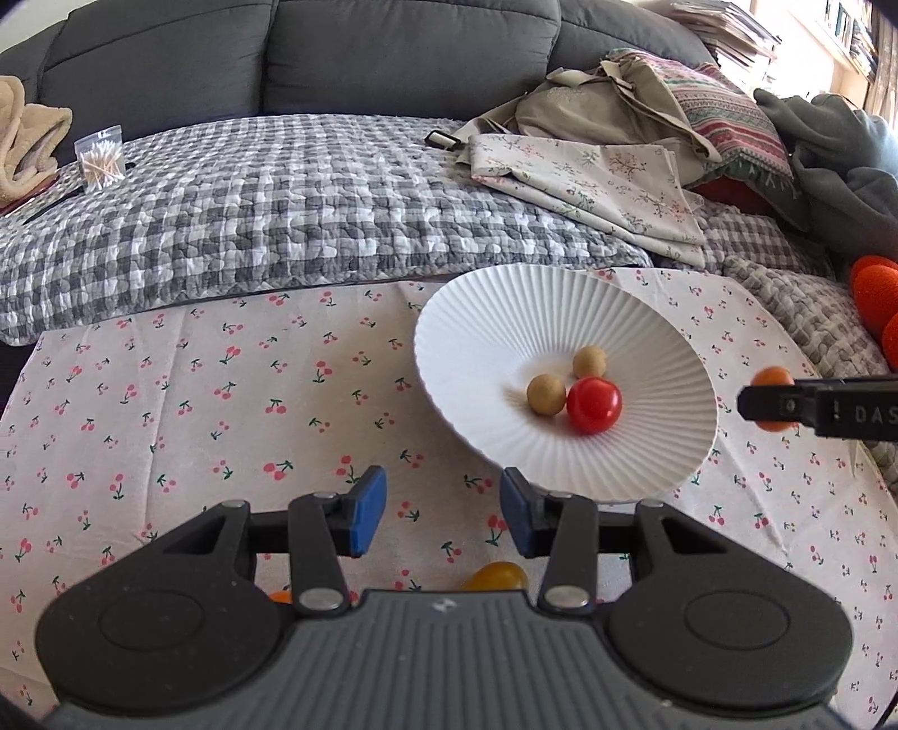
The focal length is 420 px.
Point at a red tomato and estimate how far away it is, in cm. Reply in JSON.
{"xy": [594, 398], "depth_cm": 24.8}
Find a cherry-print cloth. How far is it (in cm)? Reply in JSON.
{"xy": [138, 421], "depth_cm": 23.4}
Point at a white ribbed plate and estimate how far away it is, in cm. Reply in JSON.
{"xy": [497, 328], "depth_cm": 30.7}
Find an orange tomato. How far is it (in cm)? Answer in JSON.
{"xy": [771, 376], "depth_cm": 17.8}
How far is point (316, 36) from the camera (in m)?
0.577
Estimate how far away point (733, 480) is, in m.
0.251
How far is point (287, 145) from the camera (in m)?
0.481
